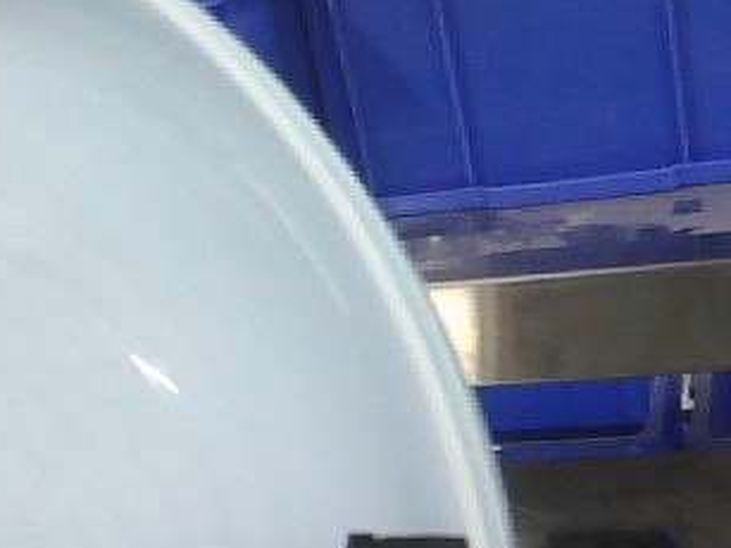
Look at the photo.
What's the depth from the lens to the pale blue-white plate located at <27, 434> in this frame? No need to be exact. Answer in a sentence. Relative to the camera, the pale blue-white plate located at <27, 434> sits at a depth of 16 cm.
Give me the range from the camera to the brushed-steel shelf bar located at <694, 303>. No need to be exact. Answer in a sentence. The brushed-steel shelf bar located at <694, 303> has a depth from the camera of 55 cm.
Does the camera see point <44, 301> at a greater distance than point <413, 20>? No
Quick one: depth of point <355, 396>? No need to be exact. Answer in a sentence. Point <355, 396> appears at a camera distance of 14 cm.
